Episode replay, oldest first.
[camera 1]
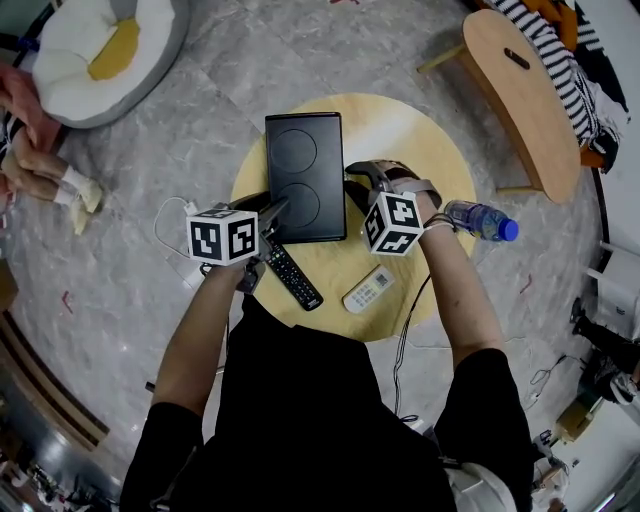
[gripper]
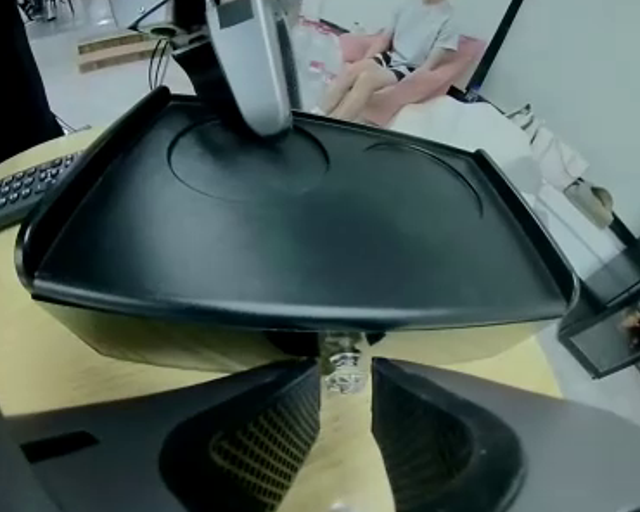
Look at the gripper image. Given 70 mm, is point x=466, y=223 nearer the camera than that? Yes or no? No.
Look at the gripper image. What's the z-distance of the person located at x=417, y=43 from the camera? 1096 mm.
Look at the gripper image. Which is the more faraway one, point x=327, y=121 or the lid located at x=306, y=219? Point x=327, y=121.
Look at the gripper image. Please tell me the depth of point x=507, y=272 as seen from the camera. 112 mm.
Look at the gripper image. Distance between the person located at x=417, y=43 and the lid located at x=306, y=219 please 1597 mm.
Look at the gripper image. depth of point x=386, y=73 1178 mm.
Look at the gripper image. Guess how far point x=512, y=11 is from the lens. 922 mm.
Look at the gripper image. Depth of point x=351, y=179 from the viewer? 132 mm.
